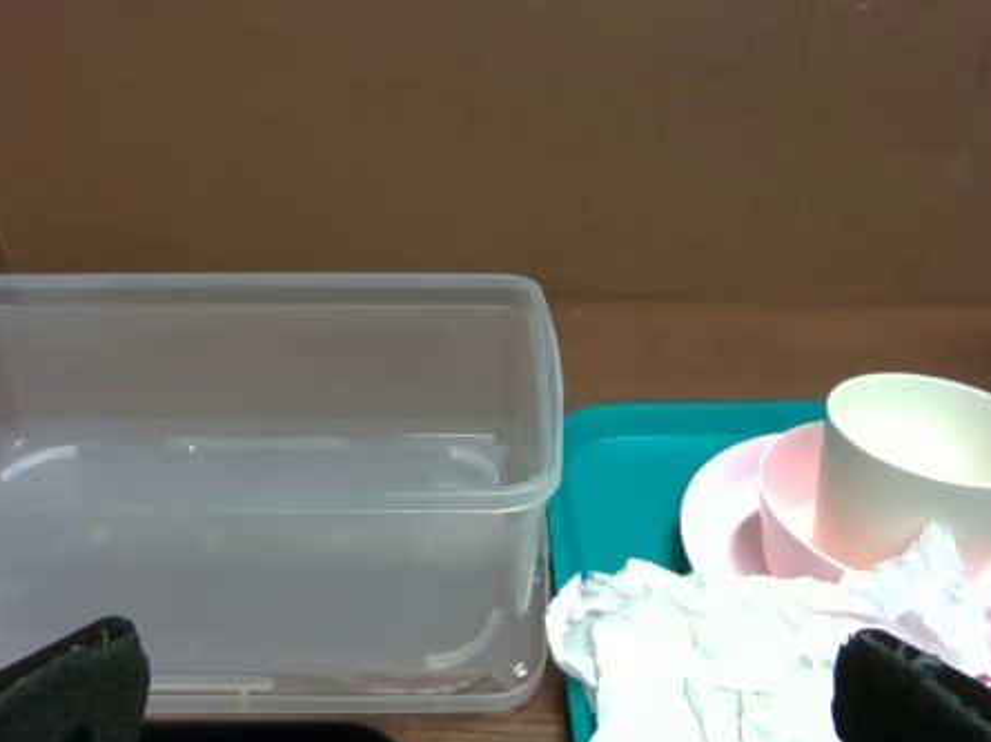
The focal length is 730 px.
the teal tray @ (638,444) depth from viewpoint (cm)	42
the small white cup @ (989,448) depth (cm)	28
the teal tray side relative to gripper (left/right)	right
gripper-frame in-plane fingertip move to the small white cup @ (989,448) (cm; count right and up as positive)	[19, -7]
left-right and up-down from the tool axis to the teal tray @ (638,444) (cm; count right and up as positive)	[8, -14]
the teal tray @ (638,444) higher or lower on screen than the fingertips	higher
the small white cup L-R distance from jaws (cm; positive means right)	19
